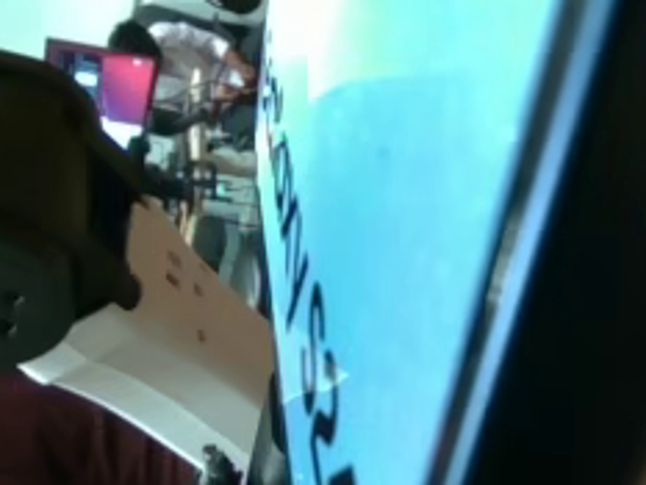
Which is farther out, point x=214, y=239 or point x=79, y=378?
point x=214, y=239
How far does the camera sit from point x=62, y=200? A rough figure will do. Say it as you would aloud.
two hundred seventy-three millimetres
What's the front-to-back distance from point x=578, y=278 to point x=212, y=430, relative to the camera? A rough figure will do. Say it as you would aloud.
two hundred ninety-eight millimetres
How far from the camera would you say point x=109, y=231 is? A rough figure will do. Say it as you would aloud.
two hundred ninety-seven millimetres
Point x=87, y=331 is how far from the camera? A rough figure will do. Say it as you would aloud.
two hundred eighty-seven millimetres
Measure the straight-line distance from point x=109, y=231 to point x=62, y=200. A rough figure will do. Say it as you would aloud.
twenty-seven millimetres
